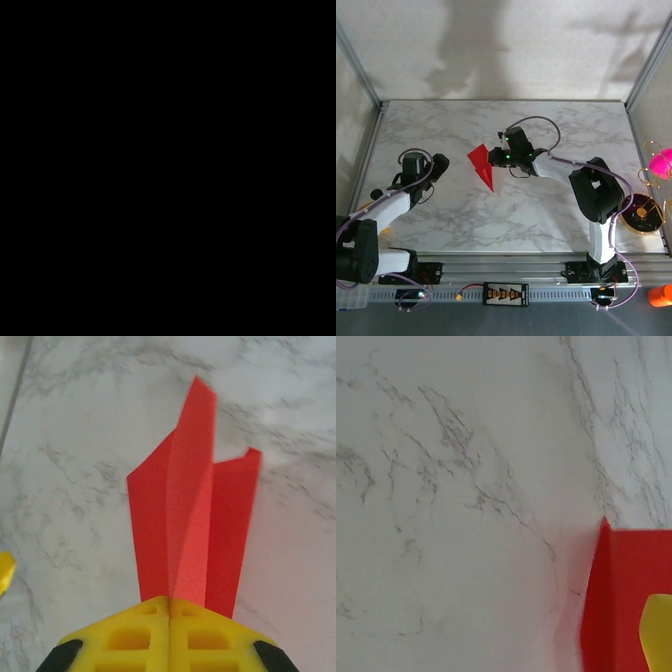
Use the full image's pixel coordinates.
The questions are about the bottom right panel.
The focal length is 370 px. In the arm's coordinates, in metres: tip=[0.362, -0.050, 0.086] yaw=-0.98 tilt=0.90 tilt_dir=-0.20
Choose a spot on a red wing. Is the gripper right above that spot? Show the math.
Red wing: pixel (645, 564)
Spot straight below the gripper: (353, 576)
Offset right in the picture ≈ 0.153 m
Offset up in the picture ≈ -0.002 m
Picture right, in the arm's axes = (cos(yaw), sin(yaw)) = (cos(-0.98), sin(-0.98)) = (0.557, -0.830)
Picture up, in the arm's axes = (-sin(yaw), cos(yaw)) = (0.830, 0.557)
Move = offset right × picture right + offset up × picture up = 0.153 × (0.557, -0.830) + (-0.002) × (0.830, 0.557) = (0.084, -0.128) m
Target = tip + move = (0.362, -0.050) + (0.084, -0.128) = (0.446, -0.178) m
Length of the move = √(0.084² + (-0.128)²) = 0.153 m
Lined up (within 0.02 m)? 0.153 ≥ 0.02, so no
